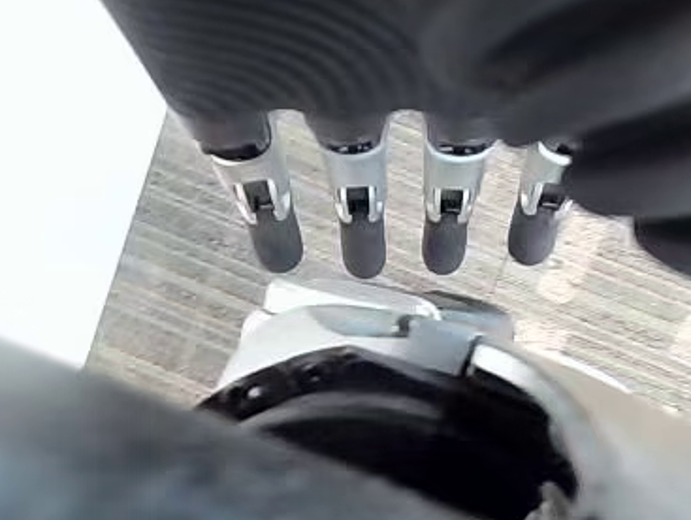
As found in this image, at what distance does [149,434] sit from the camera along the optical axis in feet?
0.210

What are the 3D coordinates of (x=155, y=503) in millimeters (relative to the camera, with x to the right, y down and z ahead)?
(-18, 23, 57)

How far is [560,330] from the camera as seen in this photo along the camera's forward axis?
2.345 feet

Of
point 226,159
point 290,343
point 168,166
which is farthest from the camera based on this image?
point 168,166

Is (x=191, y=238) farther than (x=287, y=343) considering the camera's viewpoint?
Yes

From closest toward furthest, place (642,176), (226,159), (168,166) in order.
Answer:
(642,176) → (226,159) → (168,166)

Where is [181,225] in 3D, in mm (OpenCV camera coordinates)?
(-222, -48, 826)

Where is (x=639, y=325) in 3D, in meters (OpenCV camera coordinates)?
(0.374, 0.082, 0.690)

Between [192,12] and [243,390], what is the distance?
3.27 inches

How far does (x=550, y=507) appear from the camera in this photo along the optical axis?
2.97 inches

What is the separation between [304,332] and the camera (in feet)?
0.558

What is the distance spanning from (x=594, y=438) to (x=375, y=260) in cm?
12.2

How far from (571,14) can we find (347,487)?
0.058 m

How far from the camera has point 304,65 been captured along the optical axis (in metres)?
0.086

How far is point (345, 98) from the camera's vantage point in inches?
3.61

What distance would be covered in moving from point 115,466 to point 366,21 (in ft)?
0.192

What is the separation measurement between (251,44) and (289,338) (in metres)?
0.101

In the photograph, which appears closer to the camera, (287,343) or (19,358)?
(19,358)

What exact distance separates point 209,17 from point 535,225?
4.34 inches

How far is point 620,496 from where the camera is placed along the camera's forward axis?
6.5 centimetres

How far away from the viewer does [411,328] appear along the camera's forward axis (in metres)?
0.143

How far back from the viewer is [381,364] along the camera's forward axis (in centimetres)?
13.0
